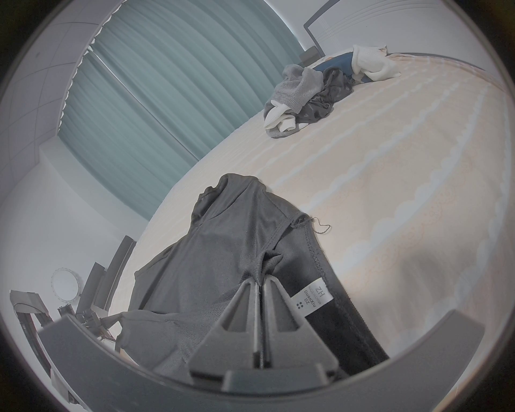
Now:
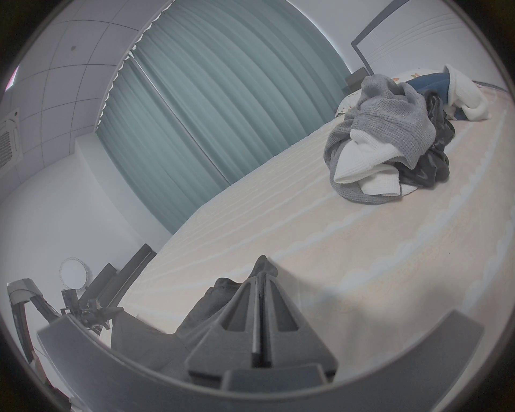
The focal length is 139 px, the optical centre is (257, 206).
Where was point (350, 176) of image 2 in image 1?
[270, 124]
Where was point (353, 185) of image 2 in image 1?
[275, 128]
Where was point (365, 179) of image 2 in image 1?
[279, 124]
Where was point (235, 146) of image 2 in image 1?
[200, 124]
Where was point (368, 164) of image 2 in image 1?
[276, 116]
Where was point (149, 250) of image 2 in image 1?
[131, 241]
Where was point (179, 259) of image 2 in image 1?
[168, 217]
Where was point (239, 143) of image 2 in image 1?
[203, 120]
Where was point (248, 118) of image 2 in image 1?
[209, 97]
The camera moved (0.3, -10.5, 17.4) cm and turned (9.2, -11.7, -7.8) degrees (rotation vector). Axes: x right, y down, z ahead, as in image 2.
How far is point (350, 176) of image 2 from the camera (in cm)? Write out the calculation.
Match in image 1: (270, 124)
Lens distortion: too large to triangulate
Depth ≈ 15.9 cm
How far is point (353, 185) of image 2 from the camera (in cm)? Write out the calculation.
Match in image 1: (275, 128)
Lens distortion: too large to triangulate
Depth ≈ 17.4 cm
